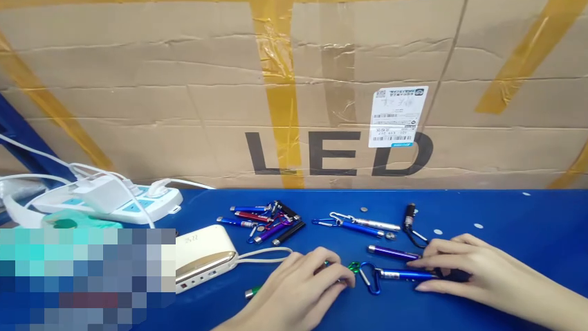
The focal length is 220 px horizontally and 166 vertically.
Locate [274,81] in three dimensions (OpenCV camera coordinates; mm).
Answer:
(-27, -162, 318)

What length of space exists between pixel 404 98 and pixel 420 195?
0.798 feet

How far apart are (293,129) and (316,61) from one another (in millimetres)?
138

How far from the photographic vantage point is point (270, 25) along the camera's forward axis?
0.890 feet

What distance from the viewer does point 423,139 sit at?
354mm

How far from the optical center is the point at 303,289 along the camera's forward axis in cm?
19.7

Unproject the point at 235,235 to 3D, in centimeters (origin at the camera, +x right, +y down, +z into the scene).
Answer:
(-8.7, 14.0, 34.1)

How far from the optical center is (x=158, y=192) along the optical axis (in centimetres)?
42.0

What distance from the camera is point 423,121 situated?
1.087ft

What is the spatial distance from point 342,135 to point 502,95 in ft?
0.791

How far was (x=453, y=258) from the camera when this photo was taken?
212 mm

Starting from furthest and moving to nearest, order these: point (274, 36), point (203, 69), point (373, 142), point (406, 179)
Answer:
point (406, 179)
point (373, 142)
point (203, 69)
point (274, 36)

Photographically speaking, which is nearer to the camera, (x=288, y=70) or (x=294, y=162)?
(x=288, y=70)

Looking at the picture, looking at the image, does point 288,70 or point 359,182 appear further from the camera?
point 359,182

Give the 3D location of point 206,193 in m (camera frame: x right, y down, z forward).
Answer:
(-0.180, 0.078, 0.475)

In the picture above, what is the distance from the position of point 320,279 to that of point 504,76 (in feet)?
1.322

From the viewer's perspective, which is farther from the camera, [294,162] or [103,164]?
[103,164]

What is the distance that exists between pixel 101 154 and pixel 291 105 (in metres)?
0.387

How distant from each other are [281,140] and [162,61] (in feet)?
0.727

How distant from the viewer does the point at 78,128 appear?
1.357 feet

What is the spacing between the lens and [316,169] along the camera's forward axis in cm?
42.4

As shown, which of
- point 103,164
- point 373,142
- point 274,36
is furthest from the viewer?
point 103,164

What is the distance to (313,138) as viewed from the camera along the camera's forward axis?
38.1cm
